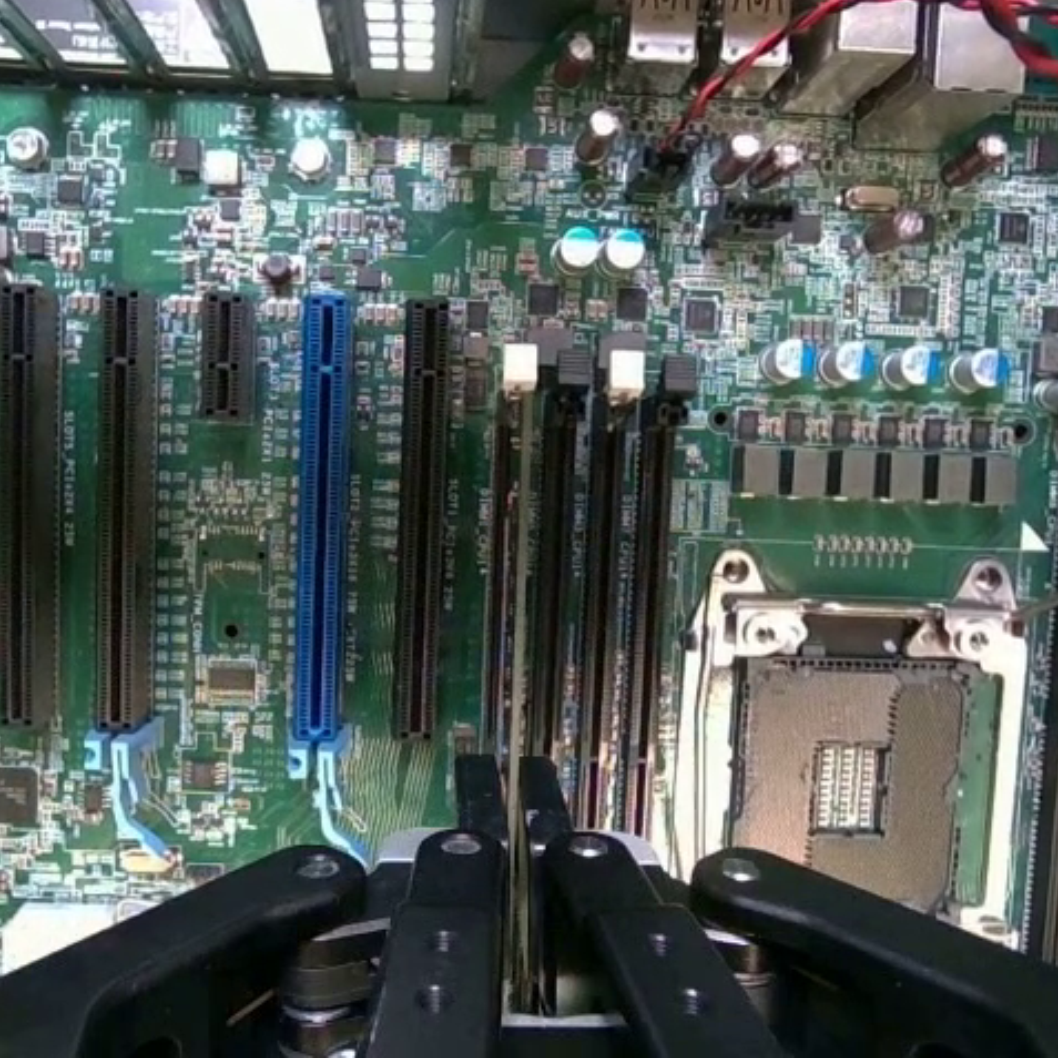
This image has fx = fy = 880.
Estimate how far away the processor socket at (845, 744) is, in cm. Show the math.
Real size ≈ 7.8 cm
Opposite edges: (675, 737), (1020, 752)
Apparent size = √((1020 − 675)² + (752 − 737)²) = 345 px
Distance = focal length × real size / apparent size = 880 × 7.8 / 345 = 19.9 cm
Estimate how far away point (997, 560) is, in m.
0.189
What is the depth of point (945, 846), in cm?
19.2
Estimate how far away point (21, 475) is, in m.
0.177
